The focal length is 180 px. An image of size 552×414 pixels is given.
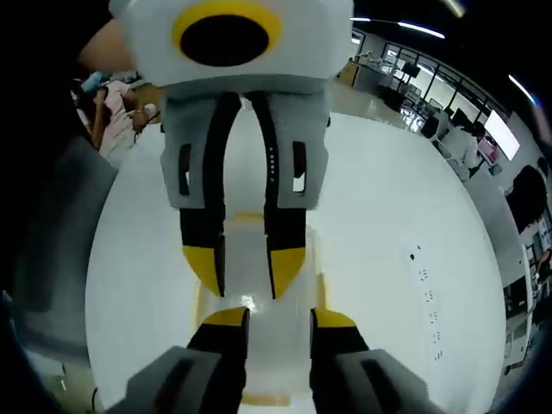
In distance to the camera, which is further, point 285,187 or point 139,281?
point 139,281

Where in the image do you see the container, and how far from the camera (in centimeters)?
[260, 302], 20.6 centimeters

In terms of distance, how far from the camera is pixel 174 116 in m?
0.07

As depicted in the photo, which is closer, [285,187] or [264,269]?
[285,187]

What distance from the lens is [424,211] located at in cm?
32.2

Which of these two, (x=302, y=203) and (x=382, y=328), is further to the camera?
(x=382, y=328)

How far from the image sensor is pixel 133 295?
0.18 m

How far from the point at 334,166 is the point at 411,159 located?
335mm

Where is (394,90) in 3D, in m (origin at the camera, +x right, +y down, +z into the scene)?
(2.709, -3.009, 2.683)

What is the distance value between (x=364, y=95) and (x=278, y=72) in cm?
457.4

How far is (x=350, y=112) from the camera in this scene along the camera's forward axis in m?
2.25

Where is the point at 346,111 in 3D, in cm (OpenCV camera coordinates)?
(105.2, -166.6, 223.9)

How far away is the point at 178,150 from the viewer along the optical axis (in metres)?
0.08

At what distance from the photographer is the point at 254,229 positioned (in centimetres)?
25.7

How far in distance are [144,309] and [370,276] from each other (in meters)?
0.33

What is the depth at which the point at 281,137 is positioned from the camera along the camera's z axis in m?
0.08

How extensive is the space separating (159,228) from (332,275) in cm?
26.8

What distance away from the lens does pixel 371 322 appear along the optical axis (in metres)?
0.20
